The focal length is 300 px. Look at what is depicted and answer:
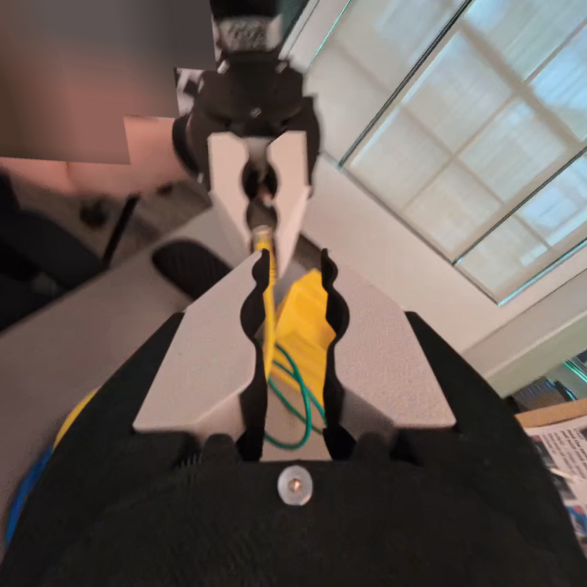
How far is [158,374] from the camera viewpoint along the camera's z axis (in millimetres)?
77

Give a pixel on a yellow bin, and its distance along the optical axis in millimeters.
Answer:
[306,310], 641 millimeters

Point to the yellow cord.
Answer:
(269, 308)

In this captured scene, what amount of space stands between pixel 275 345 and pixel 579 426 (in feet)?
1.395

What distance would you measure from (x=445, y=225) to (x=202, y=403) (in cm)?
328.4

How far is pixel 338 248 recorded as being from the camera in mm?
3082

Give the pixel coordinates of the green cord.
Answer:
(290, 403)

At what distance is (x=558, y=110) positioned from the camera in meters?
2.305

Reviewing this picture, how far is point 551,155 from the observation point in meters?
2.471

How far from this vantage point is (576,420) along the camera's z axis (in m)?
0.411

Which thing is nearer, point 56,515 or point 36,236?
point 56,515

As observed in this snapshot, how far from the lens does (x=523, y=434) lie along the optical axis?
0.205 ft

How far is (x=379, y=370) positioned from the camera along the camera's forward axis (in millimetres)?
77

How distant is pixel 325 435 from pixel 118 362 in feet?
0.992

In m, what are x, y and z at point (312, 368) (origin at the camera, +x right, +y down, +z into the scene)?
(0.029, 0.112, 0.460)

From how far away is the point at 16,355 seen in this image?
0.986ft

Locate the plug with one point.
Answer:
(261,230)

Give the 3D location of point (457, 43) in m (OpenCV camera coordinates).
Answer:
(1.283, -1.961, 2.199)

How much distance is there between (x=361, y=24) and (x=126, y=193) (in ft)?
9.207

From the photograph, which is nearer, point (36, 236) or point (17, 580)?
point (17, 580)

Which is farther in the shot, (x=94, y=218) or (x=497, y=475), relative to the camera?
(x=94, y=218)
